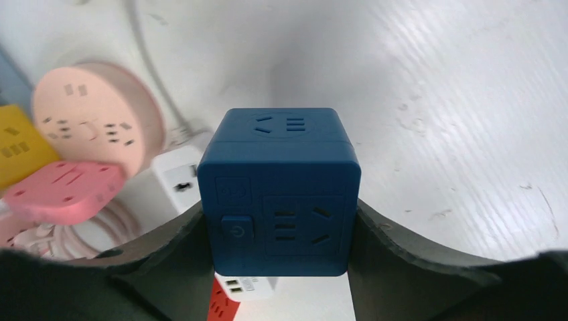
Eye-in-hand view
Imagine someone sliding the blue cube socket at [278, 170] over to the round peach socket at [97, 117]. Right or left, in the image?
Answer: left
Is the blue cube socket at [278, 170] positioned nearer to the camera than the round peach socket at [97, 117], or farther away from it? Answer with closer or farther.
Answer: closer
